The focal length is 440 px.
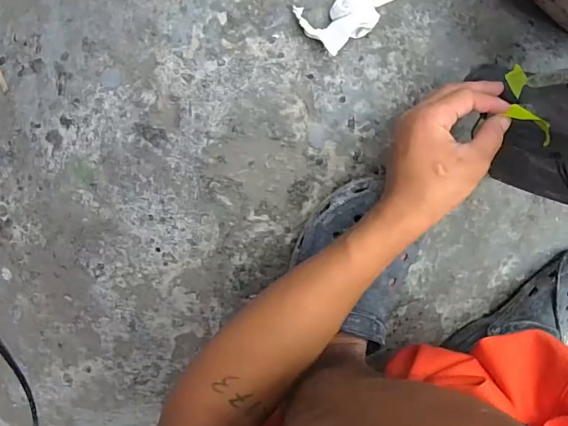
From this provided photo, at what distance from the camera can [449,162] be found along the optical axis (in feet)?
1.011

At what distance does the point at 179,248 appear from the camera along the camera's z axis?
0.430 meters

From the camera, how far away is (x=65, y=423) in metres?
0.492

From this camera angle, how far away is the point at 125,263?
1.402 ft

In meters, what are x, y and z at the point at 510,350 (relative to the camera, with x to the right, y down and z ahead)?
(0.188, 0.115, 0.316)

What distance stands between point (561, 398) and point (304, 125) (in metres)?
0.323

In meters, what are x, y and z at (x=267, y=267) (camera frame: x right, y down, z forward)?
(-0.017, 0.056, 0.447)

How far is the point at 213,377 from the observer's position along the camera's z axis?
290mm

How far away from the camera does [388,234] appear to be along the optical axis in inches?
12.39

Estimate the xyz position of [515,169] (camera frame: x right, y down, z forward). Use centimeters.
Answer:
(21.6, -4.7, 37.2)

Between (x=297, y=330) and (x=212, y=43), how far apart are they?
0.821 feet

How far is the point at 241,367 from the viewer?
0.296m

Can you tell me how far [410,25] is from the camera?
367 mm

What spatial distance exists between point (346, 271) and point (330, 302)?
0.026 m

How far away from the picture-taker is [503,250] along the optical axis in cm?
47.4
